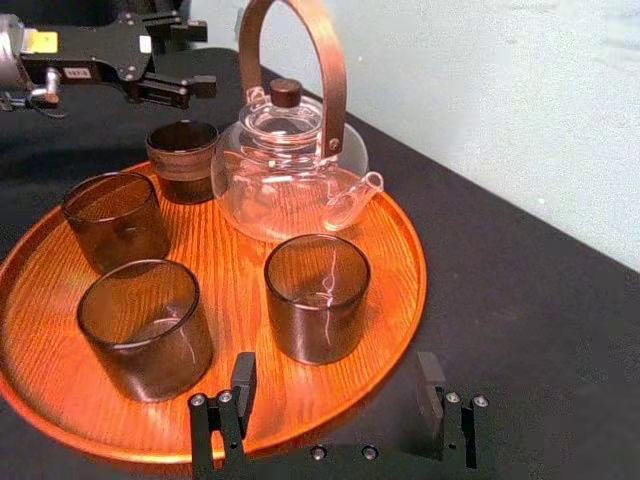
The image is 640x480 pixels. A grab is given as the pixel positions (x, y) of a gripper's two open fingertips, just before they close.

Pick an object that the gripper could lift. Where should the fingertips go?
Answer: [[250, 296], [383, 299]]

